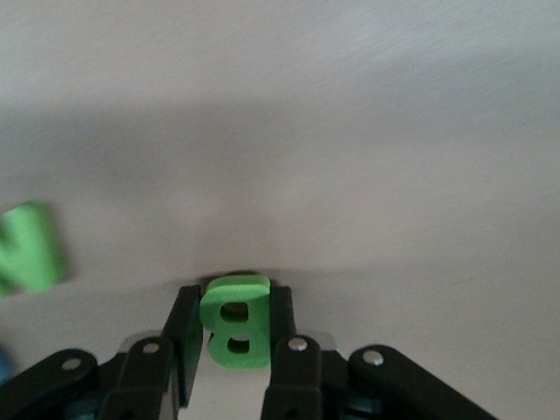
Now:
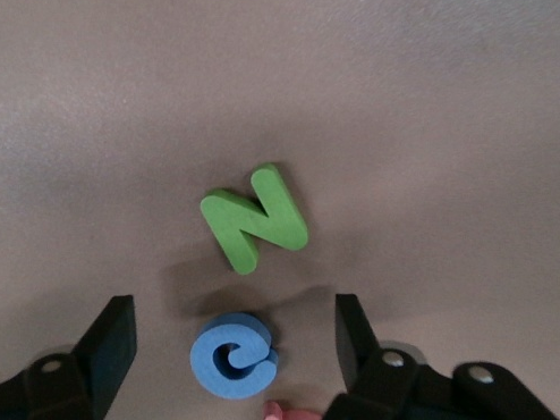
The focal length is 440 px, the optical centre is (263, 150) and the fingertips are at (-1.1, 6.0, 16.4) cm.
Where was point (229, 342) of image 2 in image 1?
out of view
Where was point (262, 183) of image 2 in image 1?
[15, 222]
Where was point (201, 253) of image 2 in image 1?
out of view
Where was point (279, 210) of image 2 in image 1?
[29, 250]
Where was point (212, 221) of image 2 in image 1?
out of view
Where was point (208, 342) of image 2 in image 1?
out of view
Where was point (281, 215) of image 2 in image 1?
[30, 254]
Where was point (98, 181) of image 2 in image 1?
out of view
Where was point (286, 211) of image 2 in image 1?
[37, 252]
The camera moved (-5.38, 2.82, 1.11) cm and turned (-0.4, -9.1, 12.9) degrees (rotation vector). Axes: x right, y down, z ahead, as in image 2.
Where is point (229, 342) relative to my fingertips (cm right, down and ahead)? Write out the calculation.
Same point in image 1: out of view, so can't triangulate
Depth by eye ≈ 17.0 cm
Right of the camera = (x - centre x) × depth / focal length = (229 - 263) × 17.0 / 440 = -1.3 cm
Down from the camera = (y - centre y) × depth / focal length = (342 - 150) × 17.0 / 440 = 7.4 cm
Offset = (right, down, depth) - fingertips = (-1.3, 7.4, 17.0) - (-1.1, 6.0, 16.4) = (-0.2, 1.4, 0.6) cm
Between the fingers? maybe
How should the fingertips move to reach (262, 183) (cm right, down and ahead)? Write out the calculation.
Same point in image 1: (15, 222)
Lens distortion: small
Corrected for the turn = (15, 222) rotated by (0.4, 9.1, -12.9) degrees = (120, 256)
Parallax in x = 120 - 262 = -142 px
Pixels from centre = 120 - 263 = -143 px
Depth = (focal length × move right - pixels from centre × move ahead) / parallax = (440 × (-5.38) - (-143) × 1.11) / (-142) = (-2367.2 - (-158.73)) / (-142) = -2208.47 / (-142) = 15.6 cm
Right of the camera = (x - centre x) × depth / focal length = (262 - 263) × 15.6 / 440 = 0.0 cm
Down from the camera = (y - centre y) × depth / focal length = (183 - 150) × 15.6 / 440 = 1.2 cm
Offset = (right, down, depth) - fingertips = (0.0, 1.2, 15.6) - (-1.1, 6.0, 16.4) = (1.1, -4.8, -0.8) cm
Between the fingers? no
